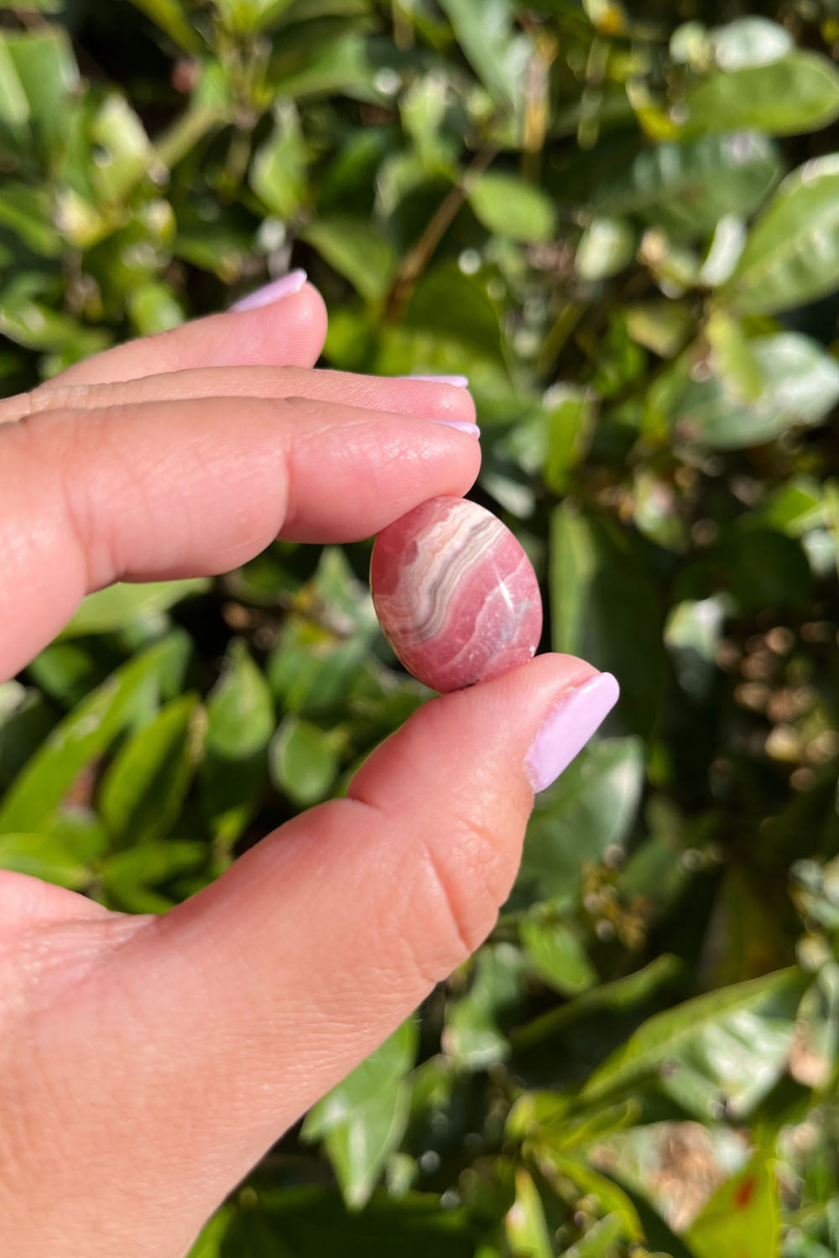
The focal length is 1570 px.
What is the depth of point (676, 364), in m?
0.354
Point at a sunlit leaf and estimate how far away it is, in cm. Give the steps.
Position in the image: (712, 1046)
Opposite edges: (584, 1096), (795, 1013)
Size in the image = sqrt((795 - 584)^2 + (1096 - 1013)^2) = 227 px
True size: about 5.0 cm
Distance from the camera = focal length * true size / size in the image = 1570 * 5.0 / 227 = 34.6 cm
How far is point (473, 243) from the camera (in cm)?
34.7
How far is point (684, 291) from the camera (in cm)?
37.1
